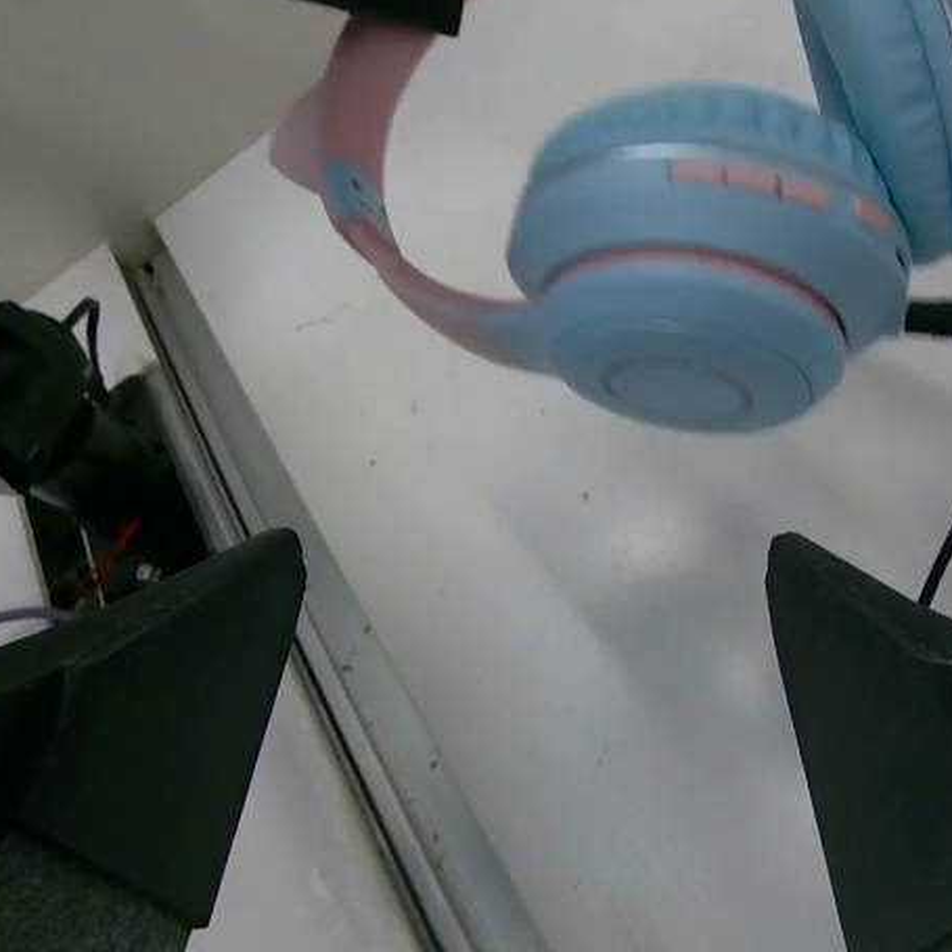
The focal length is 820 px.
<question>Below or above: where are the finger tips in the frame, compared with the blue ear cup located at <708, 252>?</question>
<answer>below</answer>
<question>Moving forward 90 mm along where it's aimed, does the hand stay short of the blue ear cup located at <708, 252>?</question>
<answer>no</answer>
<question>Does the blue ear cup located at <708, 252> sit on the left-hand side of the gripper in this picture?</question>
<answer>no</answer>
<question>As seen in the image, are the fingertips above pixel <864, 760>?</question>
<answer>yes</answer>
